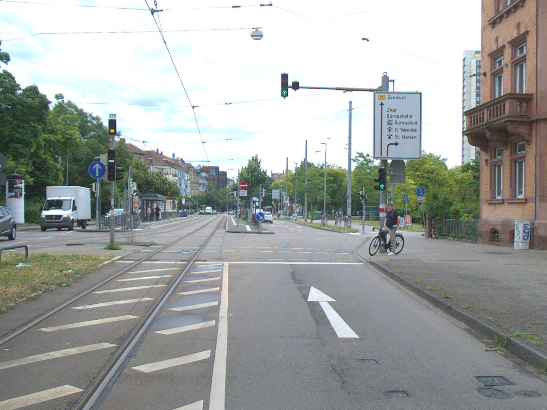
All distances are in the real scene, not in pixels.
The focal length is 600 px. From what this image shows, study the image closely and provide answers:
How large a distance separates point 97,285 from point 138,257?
647 centimetres

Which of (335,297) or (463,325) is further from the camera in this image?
(335,297)

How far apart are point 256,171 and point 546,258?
4417 centimetres

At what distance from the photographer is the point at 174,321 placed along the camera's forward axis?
816 centimetres

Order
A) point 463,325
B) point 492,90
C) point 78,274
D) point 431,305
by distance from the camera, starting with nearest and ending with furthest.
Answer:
point 463,325, point 431,305, point 78,274, point 492,90

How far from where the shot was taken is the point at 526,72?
75.5ft

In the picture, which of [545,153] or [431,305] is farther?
[545,153]

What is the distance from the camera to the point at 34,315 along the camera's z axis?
8450 millimetres

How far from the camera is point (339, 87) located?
73.8ft

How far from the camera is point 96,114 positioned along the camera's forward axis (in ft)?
257

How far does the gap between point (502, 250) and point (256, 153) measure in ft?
136

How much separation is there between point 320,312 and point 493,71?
20.4m

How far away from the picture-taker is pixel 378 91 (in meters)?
22.3

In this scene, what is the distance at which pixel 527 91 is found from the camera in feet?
71.2

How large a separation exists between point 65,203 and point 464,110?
29097mm

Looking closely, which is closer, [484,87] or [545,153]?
[545,153]

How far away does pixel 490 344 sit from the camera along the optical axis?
6861 mm

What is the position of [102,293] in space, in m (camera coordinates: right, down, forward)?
(-2.96, 1.47, 10.65)

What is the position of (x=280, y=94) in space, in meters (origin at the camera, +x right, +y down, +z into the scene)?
(0.27, -3.88, 22.30)

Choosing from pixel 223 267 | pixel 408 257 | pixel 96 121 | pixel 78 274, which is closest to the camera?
pixel 78 274

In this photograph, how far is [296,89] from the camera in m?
22.3

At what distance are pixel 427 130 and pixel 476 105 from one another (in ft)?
14.3

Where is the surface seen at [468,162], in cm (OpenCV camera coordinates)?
(1986, -412, 6066)
